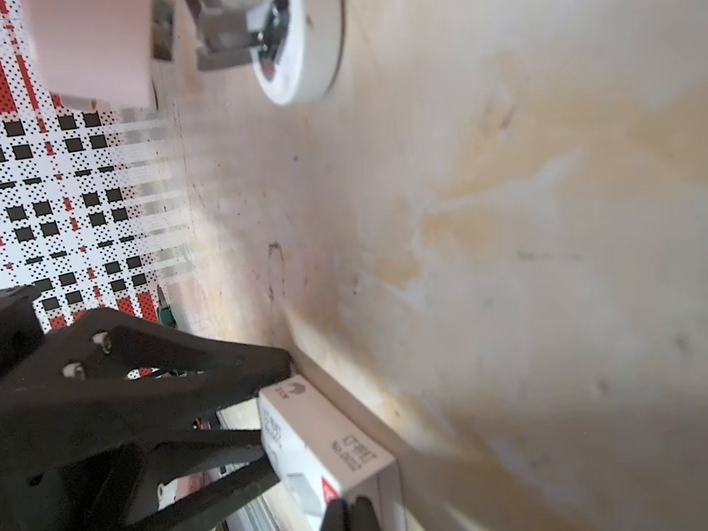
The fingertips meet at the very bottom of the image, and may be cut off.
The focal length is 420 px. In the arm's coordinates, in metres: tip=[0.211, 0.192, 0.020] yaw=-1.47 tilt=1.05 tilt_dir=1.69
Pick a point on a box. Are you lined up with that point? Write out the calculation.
Box: at (318, 439)
Spot straight below the gripper: (389, 496)
Offset right in the picture: about -0.018 m
Offset up in the picture: about 0.006 m
Picture right, in the arm's axes = (cos(yaw), sin(yaw)) = (cos(-1.47), sin(-1.47)) = (0.101, -0.995)
Picture up, in the arm's axes = (-sin(yaw), cos(yaw)) = (0.995, 0.101)
Move = offset right * picture right + offset up * picture up = -0.018 * (0.101, -0.995) + 0.006 * (0.995, 0.101) = (0.004, 0.019) m
Goal = tip + move = (0.211, 0.192) + (0.004, 0.019) = (0.215, 0.211) m
Distance to move = sqrt(0.004^2 + 0.019^2) = 0.019 m
Lined up (within 0.02 m)? 0.019 < 0.02, so yes
